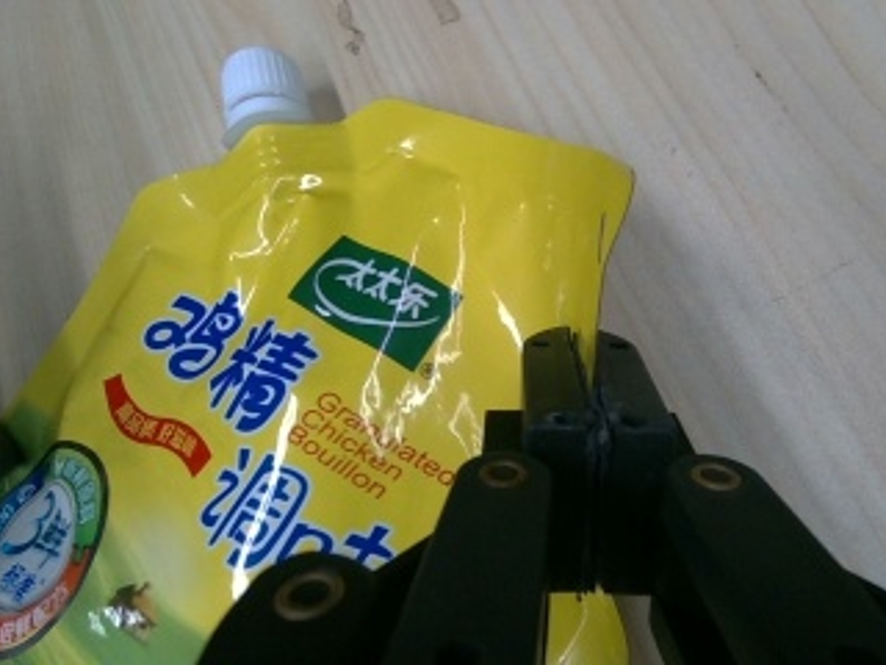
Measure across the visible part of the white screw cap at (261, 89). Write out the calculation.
Physical size ≈ 1.9 cm
Opposite edges: (223, 102), (300, 76)
Apparent size = sqrt((300 - 223)^2 + (102 - 76)^2) = 81 px
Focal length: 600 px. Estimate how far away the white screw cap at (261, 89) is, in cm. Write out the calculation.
Depth = focal length * physical size / apparent size = 600 * 1.9 / 81 = 14.1 cm
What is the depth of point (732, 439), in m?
0.120
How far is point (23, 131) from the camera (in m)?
0.180
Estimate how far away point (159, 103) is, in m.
0.172
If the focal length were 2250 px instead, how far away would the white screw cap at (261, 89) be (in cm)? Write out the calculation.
Depth = focal length * physical size / apparent size = 2250 * 1.9 / 81 = 52.8 cm
